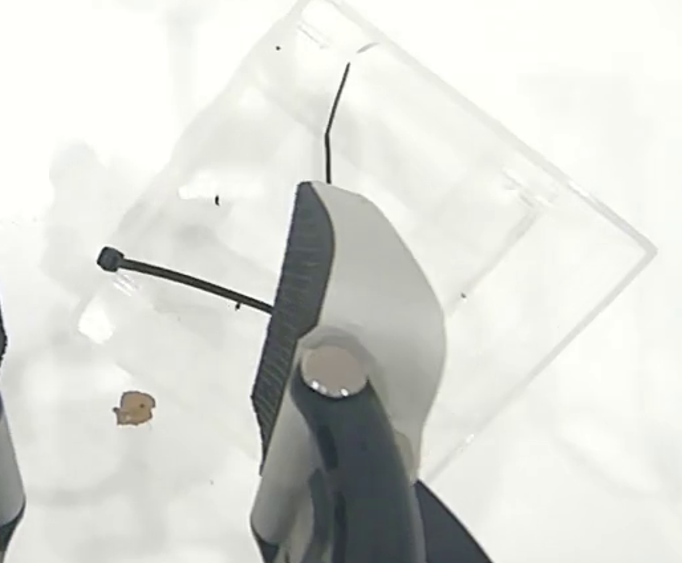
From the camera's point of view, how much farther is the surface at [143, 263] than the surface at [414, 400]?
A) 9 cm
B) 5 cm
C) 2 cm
A) 9 cm
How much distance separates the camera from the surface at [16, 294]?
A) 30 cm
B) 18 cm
B) 18 cm
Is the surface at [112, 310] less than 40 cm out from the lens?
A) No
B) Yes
B) Yes
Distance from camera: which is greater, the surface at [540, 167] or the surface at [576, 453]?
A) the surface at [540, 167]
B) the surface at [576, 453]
B) the surface at [576, 453]
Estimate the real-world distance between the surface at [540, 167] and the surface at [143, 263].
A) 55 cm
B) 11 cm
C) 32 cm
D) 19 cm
B) 11 cm
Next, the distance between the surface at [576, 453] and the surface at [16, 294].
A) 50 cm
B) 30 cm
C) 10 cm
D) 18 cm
D) 18 cm
